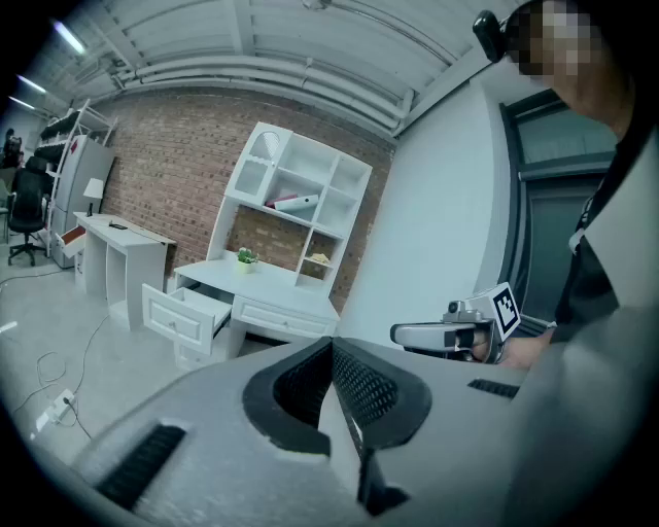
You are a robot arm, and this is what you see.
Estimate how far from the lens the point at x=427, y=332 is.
15.5 centimeters.
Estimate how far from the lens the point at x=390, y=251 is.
120.0 centimeters.
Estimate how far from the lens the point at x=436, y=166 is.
92.0 centimeters.
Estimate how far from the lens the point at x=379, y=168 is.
152.3 centimeters.
